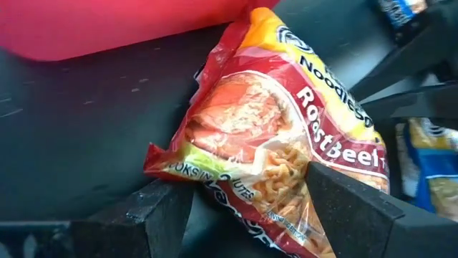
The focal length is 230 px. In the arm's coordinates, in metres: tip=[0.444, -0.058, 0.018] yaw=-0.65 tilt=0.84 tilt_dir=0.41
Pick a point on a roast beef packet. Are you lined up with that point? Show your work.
Roast beef packet: at (286, 158)
Where the gripper would land if lowered straight down: (252, 171)
Offset right in the picture ≈ 0.006 m
Offset up in the picture ≈ 0.003 m
Picture right, in the arm's axes = (cos(yaw), sin(yaw)) = (cos(-0.65), sin(-0.65)) = (0.796, -0.605)
Picture up, in the arm's axes = (-sin(yaw), cos(yaw)) = (0.605, 0.796)
Move = offset right · picture right + offset up · picture up = 0.006 · (0.796, -0.605) + 0.003 · (0.605, 0.796) = (0.007, -0.001) m
New position = tip + move = (0.444, -0.058) + (0.007, -0.001) = (0.451, -0.059) m
Length of the move = √(0.007² + (-0.001)²) = 0.007 m
Lined up (within 0.02 m)? 0.007 < 0.02, so yes
